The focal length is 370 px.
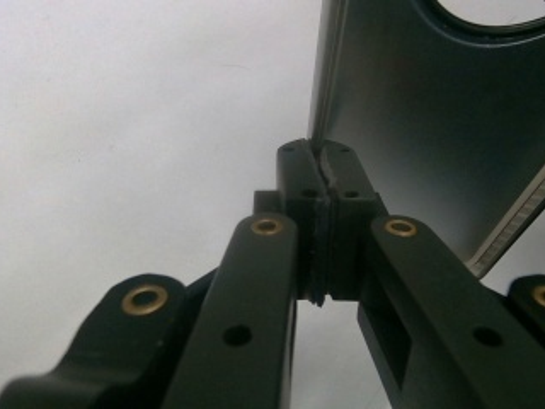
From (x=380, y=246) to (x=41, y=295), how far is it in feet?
0.558

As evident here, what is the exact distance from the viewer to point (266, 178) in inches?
8.98

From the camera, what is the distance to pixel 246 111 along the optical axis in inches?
9.73

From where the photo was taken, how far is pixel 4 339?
167 millimetres

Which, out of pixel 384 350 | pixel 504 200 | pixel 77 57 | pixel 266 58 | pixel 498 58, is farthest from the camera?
pixel 266 58

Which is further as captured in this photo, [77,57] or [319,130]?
[77,57]

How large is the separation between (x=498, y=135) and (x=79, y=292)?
0.193 metres

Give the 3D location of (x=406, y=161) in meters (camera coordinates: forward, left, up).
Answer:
(0.142, -0.052, 0.017)

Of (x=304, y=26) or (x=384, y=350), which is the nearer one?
(x=384, y=350)

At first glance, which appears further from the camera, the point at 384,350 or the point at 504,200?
the point at 504,200

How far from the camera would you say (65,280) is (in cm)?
18.2

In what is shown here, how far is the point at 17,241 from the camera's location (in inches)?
7.33

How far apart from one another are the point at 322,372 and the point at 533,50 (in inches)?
6.32

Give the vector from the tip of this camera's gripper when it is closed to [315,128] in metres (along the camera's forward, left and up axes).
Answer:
(0.013, -0.005, 0.020)

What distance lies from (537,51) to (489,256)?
0.109 metres

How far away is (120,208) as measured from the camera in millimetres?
203

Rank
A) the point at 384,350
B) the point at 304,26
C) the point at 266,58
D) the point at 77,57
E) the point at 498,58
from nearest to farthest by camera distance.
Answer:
the point at 384,350 → the point at 498,58 → the point at 77,57 → the point at 266,58 → the point at 304,26

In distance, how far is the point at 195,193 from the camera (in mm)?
215

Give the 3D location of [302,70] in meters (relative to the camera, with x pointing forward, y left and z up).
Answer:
(0.273, -0.022, 0.099)

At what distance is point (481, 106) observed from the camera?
0.118 m

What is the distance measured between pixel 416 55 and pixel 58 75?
21.9cm

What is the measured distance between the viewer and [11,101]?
21.9 centimetres

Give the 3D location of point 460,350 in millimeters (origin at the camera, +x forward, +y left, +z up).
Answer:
(50, -26, -20)

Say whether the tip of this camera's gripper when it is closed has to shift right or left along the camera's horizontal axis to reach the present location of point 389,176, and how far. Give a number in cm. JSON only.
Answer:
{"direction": "right", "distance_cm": 3.9}

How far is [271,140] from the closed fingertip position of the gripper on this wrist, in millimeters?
139

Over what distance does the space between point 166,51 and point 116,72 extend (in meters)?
0.037

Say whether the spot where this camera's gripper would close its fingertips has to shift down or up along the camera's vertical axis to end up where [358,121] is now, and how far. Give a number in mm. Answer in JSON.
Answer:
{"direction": "up", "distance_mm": 24}
